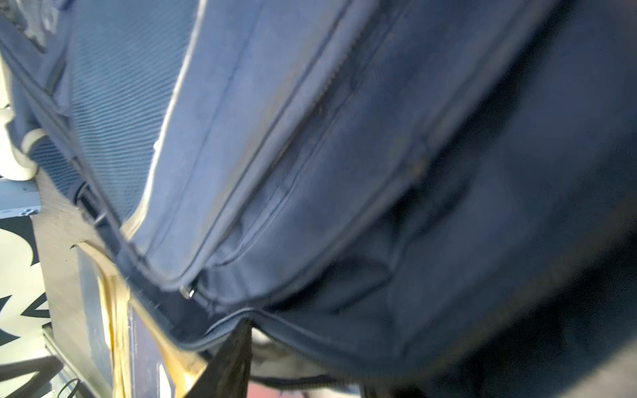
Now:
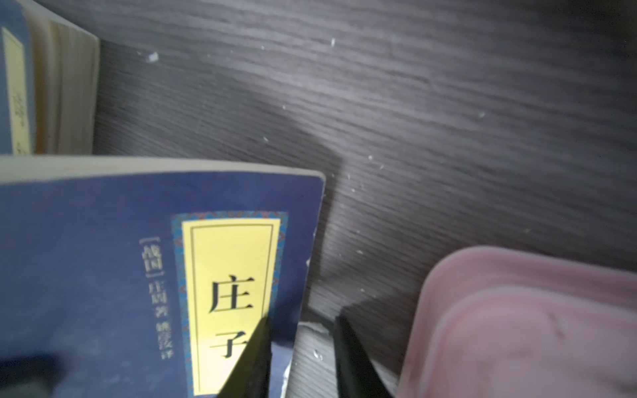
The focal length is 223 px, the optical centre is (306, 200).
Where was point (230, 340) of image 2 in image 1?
out of view
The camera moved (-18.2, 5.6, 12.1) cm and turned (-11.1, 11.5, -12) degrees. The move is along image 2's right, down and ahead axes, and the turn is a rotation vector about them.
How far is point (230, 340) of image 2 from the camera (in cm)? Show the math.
In image 1: out of view, so can't triangulate
Depth ≈ 8.8 cm
